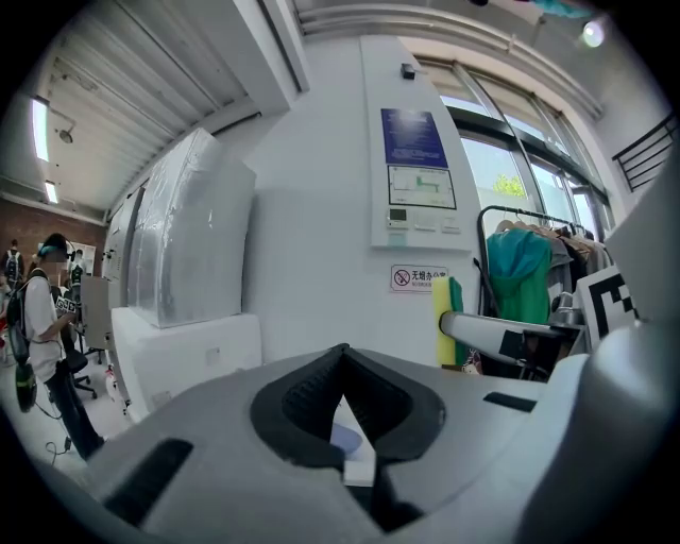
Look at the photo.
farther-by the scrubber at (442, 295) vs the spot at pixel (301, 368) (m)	0.068
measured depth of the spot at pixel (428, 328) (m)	0.593
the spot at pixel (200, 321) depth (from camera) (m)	0.431
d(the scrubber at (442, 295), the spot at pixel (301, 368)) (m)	0.144
